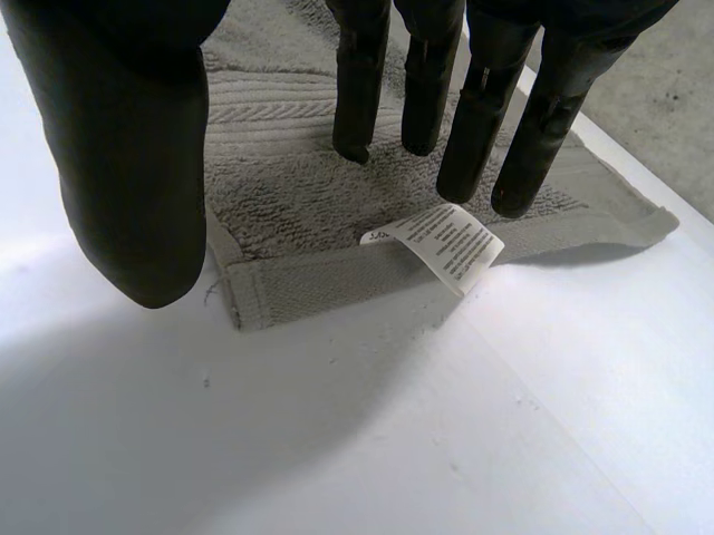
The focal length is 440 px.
The camera sees the spot at pixel (x=64, y=241) at a depth of 11.5 cm.
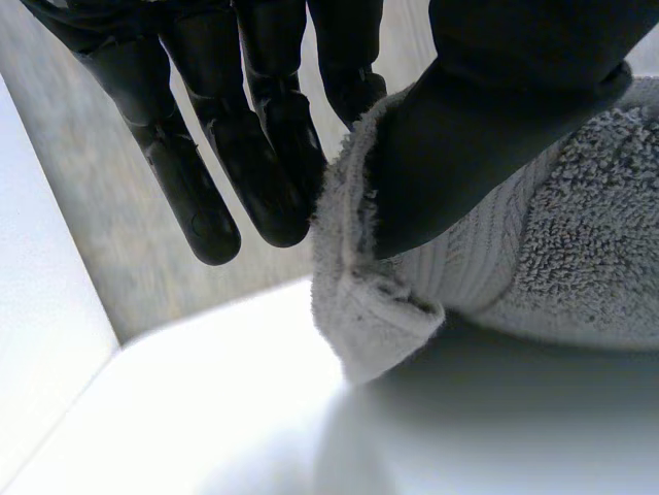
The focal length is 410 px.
The camera sees the spot at pixel (x=30, y=464) at a depth of 33.7 cm.
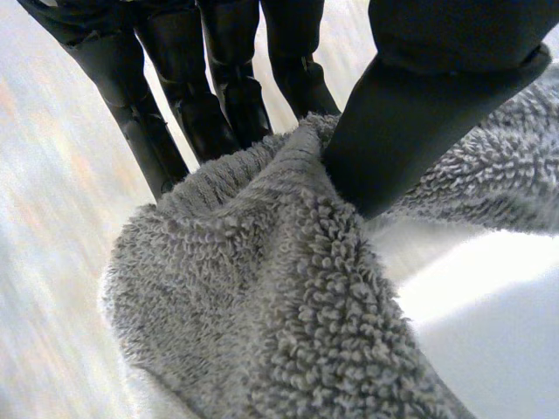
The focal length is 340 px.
The camera sees the spot at pixel (x=62, y=158) at a depth of 51.3 cm.
